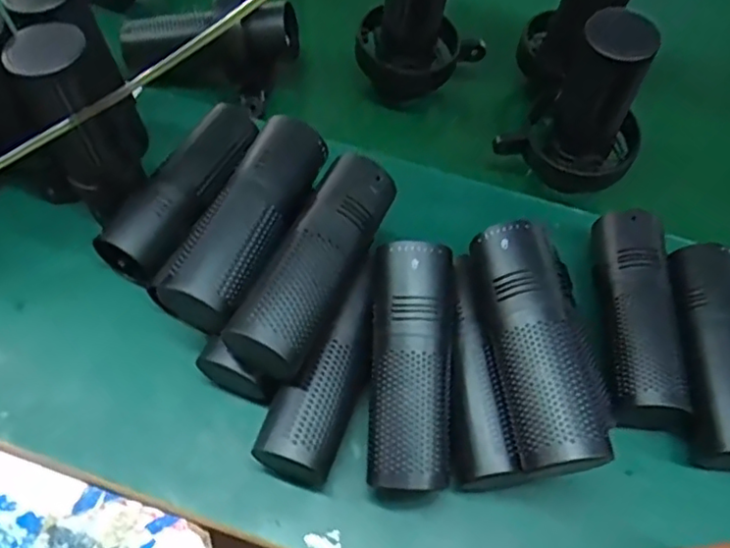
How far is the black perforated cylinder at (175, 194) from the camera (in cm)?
53.5
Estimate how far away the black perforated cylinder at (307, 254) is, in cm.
44.7
